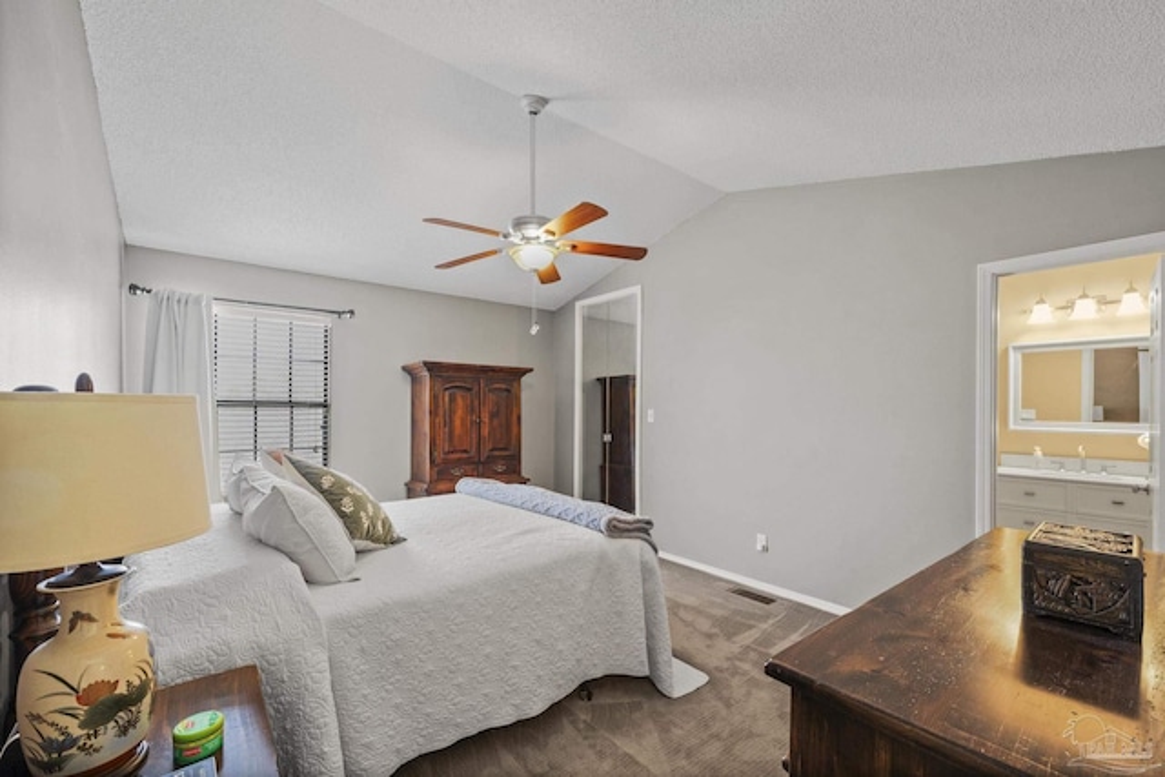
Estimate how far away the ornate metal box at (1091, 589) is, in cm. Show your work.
Edge pixels: (1021, 581), (1144, 581)
True size ≈ 23.7 cm
Apparent size = 1144 - 1021 = 123 px
Focal length ≈ 520 px
Distance from the camera = focal length · true size / apparent size = 520 · 23.7 / 123 = 100.2 cm
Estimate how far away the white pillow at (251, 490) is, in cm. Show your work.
Edge pixels: (260, 465), (229, 508)
True size ≈ 22.1 cm
Apparent size = √((260 - 229)² + (508 - 465)²) = 53 px
Distance from the camera = focal length · true size / apparent size = 520 · 22.1 / 53 = 216.8 cm
